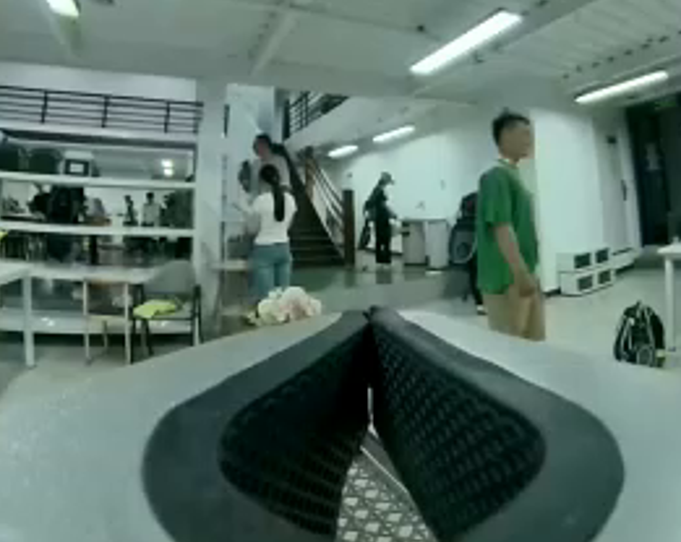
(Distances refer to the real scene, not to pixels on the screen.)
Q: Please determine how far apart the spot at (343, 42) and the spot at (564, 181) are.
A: roughly 3.333 m
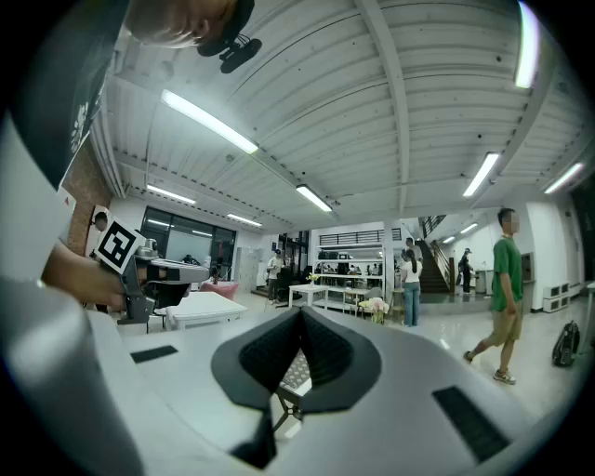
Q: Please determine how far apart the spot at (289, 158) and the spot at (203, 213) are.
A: roughly 4.159 m
